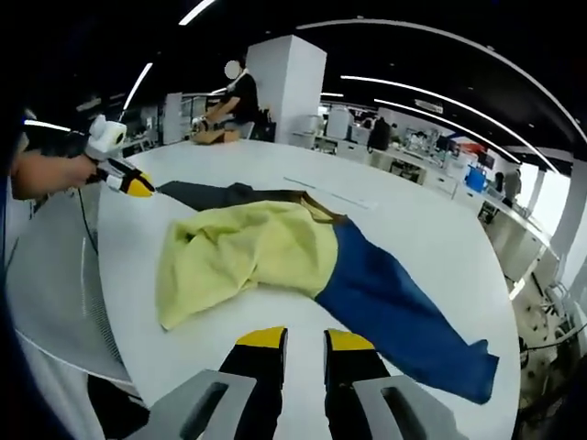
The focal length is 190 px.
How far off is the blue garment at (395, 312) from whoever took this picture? 8.6in from the camera.
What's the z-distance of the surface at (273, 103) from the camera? Its depth is about 97.3in.
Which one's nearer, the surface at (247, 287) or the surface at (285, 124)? The surface at (247, 287) is nearer.
